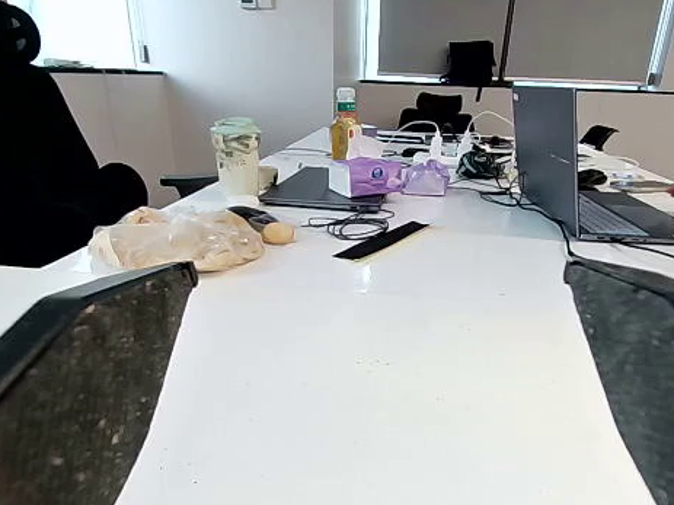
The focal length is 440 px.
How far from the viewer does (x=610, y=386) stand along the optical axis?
3.05 inches

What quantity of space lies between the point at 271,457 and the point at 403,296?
258 millimetres

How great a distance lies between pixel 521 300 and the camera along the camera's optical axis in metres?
0.501

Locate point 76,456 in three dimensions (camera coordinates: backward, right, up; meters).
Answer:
(-0.065, -0.036, -0.028)

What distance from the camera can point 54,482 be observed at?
61mm

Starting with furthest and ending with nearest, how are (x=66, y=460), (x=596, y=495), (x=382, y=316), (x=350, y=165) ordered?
(x=350, y=165), (x=382, y=316), (x=596, y=495), (x=66, y=460)

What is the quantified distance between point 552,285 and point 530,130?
0.427 metres

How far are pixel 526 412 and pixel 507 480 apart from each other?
7.1 centimetres

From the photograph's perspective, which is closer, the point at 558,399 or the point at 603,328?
the point at 603,328

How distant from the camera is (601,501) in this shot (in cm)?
25.8

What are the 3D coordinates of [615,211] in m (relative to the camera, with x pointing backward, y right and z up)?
(-0.813, 0.533, 0.078)

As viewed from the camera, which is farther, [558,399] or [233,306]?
[233,306]

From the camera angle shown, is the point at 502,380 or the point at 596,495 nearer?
the point at 596,495

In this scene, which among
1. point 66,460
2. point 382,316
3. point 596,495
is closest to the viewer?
point 66,460

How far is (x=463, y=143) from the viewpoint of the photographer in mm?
1176

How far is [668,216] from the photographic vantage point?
2.634 feet

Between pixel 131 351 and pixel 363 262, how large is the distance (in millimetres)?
528

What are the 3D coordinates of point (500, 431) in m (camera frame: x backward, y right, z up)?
(-0.312, 0.117, -0.128)

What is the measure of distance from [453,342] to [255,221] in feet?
1.225

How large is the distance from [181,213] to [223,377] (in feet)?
1.125

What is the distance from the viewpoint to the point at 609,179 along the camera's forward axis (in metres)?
1.098

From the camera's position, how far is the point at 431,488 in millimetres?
270

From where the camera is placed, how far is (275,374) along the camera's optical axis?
0.372 m
